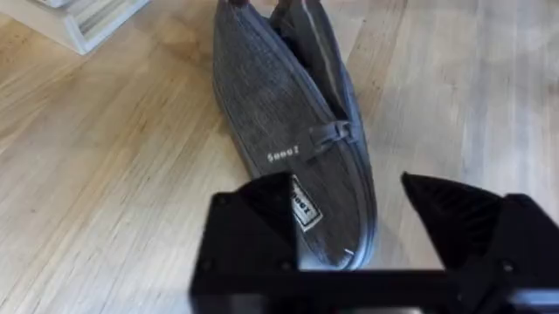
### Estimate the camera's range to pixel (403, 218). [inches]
Around 10.9 in.

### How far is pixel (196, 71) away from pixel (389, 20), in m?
Around 0.244 m, point to point.

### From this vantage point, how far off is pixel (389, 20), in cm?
Close to 38.8 cm.

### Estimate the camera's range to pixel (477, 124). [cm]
Around 33.5 cm.

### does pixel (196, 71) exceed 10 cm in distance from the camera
yes

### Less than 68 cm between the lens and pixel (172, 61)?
yes

